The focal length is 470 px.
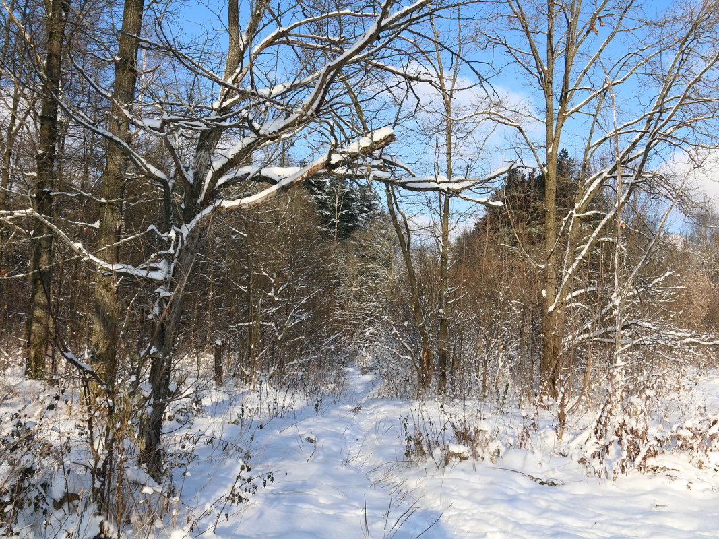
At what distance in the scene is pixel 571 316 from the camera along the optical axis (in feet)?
29.7

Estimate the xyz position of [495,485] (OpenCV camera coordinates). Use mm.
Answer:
(1190, 1888, 4068)

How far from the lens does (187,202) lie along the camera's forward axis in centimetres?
402

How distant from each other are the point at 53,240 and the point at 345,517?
8029mm

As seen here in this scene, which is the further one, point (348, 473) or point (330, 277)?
point (330, 277)

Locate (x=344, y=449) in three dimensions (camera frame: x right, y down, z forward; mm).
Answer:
(-180, 2099, 5492)

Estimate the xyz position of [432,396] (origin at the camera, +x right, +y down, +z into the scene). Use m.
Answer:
(1.54, 2.67, 9.80)

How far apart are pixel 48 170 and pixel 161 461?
20.7ft

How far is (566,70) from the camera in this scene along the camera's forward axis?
8.77 m

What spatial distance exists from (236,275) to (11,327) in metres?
6.11

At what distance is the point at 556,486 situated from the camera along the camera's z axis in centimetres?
410

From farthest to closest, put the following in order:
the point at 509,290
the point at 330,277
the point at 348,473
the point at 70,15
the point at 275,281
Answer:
the point at 330,277, the point at 275,281, the point at 509,290, the point at 70,15, the point at 348,473

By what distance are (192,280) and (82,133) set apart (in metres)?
4.74

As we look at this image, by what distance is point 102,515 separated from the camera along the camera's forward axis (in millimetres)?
2774

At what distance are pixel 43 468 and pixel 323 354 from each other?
589 inches

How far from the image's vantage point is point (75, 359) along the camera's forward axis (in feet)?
9.27

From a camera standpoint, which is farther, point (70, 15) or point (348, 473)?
point (70, 15)

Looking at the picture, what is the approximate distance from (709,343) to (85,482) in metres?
9.36

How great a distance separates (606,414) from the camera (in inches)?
193

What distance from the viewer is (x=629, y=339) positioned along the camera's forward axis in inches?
370

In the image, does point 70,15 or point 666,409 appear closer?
point 666,409

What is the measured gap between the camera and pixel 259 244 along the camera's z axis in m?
12.7

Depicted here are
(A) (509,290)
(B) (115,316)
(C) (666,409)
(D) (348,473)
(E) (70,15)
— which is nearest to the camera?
(B) (115,316)
